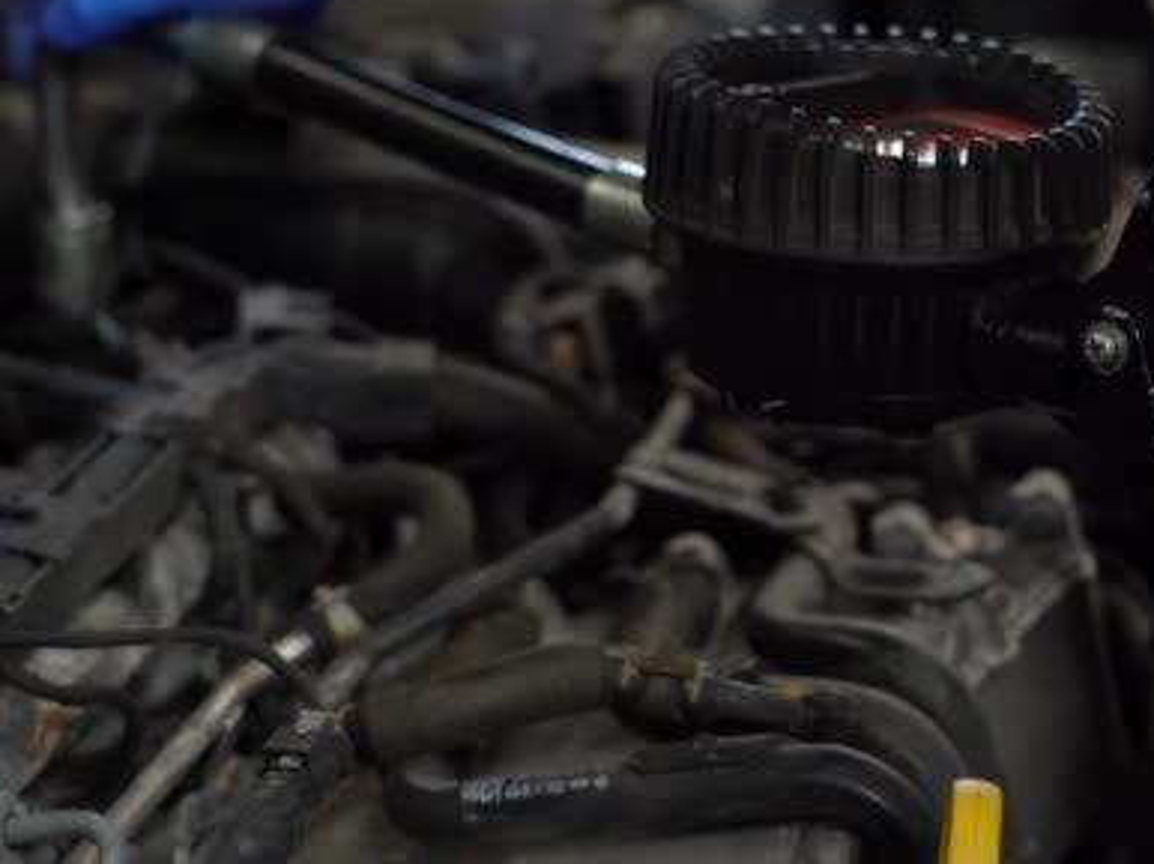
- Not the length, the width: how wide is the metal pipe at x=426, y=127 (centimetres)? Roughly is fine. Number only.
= 2
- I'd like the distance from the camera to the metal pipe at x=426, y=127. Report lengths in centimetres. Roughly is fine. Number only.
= 75
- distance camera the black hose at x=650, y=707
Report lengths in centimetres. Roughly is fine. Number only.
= 64
